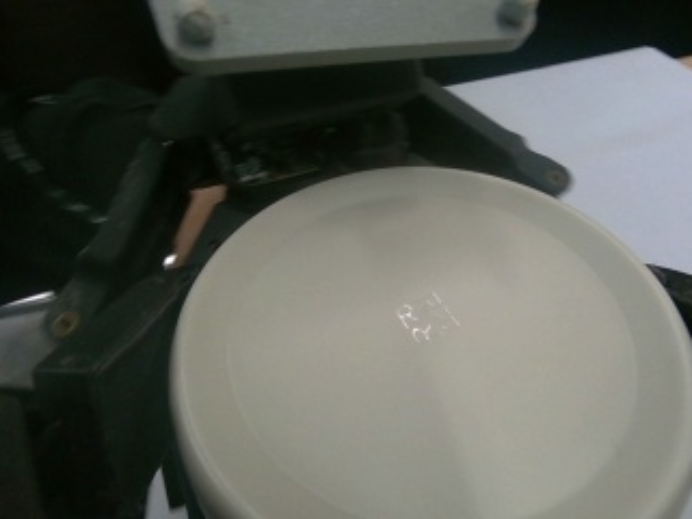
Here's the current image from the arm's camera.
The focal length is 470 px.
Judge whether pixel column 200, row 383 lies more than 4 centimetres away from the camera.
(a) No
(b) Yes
(b) Yes
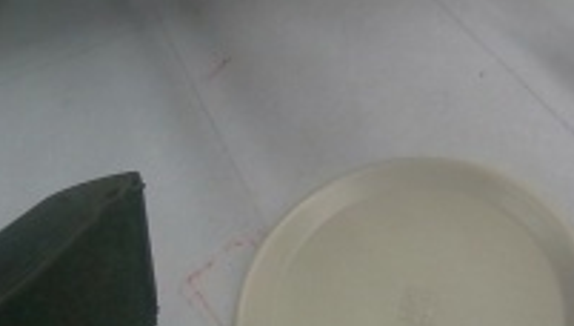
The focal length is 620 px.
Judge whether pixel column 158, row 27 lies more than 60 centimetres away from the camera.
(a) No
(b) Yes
(a) No
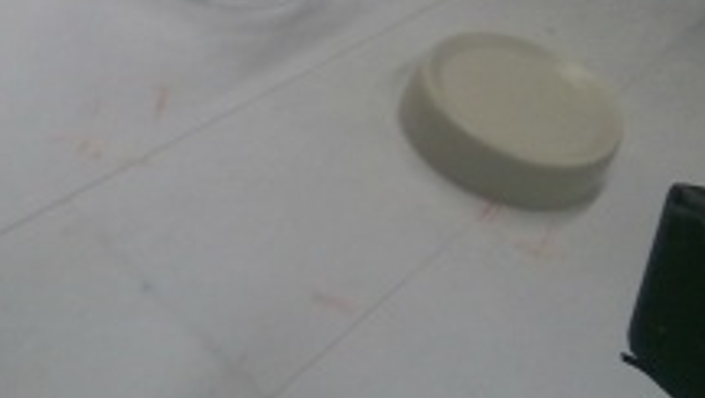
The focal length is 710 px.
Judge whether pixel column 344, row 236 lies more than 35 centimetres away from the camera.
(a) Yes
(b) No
(b) No
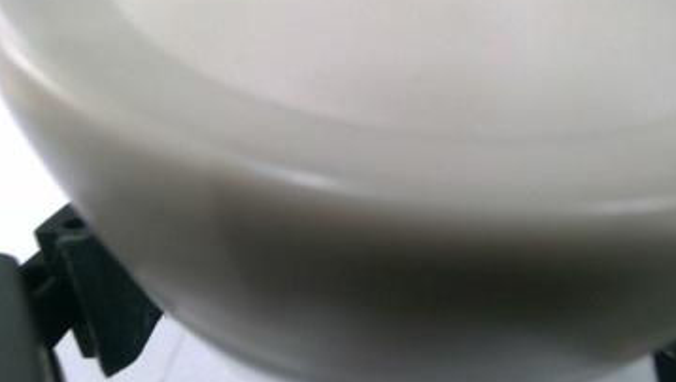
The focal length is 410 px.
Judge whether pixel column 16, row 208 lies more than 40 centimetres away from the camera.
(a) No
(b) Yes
(a) No
